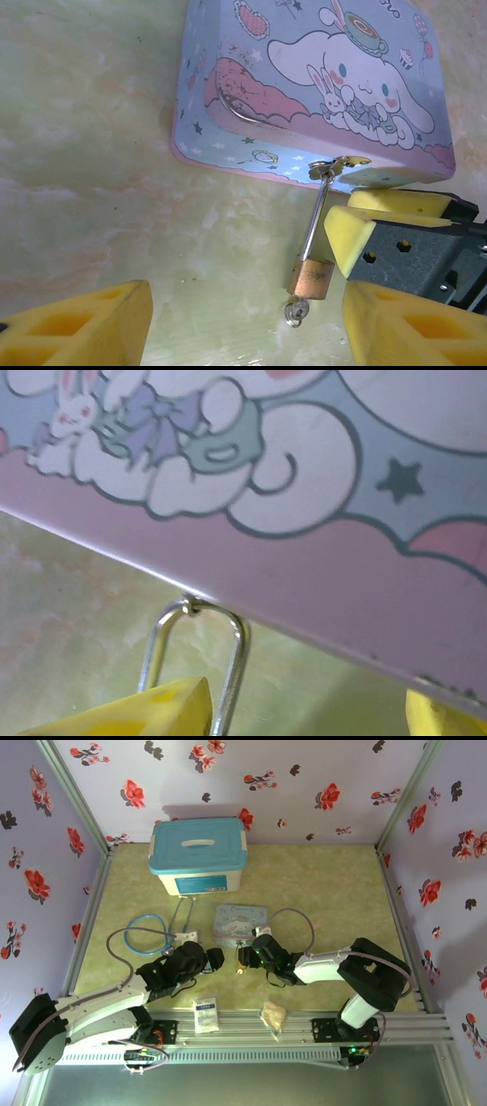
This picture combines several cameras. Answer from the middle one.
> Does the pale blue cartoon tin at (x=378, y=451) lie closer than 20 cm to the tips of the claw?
Yes.
